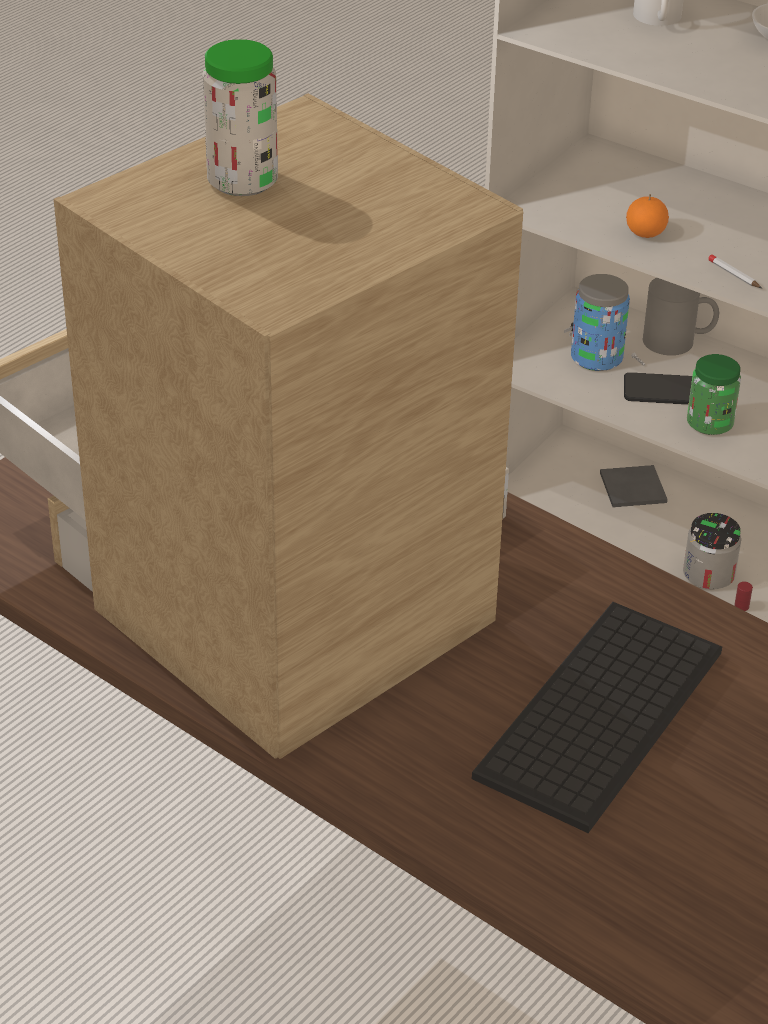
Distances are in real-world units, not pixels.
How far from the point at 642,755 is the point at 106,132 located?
2.960 m

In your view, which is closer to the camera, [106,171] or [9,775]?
[9,775]

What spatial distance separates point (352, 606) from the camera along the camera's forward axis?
6.484 ft

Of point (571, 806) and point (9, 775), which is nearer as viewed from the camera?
point (571, 806)

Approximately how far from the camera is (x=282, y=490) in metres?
1.809

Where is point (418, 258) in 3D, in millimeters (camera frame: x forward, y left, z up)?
(1795, -31, 225)

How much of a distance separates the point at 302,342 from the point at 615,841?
585 millimetres

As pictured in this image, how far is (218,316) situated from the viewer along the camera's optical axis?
5.700 feet

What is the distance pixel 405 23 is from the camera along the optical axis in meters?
5.068

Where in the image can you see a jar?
[240, 117]

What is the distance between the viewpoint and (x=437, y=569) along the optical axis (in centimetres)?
205.1

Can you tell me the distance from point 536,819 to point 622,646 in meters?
0.251

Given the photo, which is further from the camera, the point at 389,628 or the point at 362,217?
the point at 389,628

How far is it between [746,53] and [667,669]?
1214mm

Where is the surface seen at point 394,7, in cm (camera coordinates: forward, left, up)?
(513.8, -2.7, 128.0)

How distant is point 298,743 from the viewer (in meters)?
2.027

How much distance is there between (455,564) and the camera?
207.1 cm

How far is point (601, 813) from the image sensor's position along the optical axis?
196.0 cm
